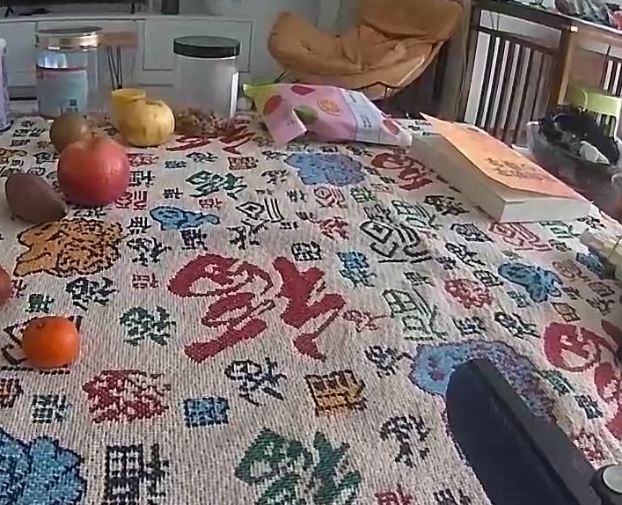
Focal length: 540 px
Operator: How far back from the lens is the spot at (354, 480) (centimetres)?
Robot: Maybe 25 centimetres.
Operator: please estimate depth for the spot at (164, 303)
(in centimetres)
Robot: The depth is 35 centimetres.
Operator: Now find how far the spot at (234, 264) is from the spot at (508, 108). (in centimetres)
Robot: roughly 216 centimetres
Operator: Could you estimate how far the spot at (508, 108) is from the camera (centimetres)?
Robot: Roughly 225 centimetres from the viewpoint.
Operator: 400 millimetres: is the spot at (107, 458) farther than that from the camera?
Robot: no
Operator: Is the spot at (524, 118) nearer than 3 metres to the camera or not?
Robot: yes
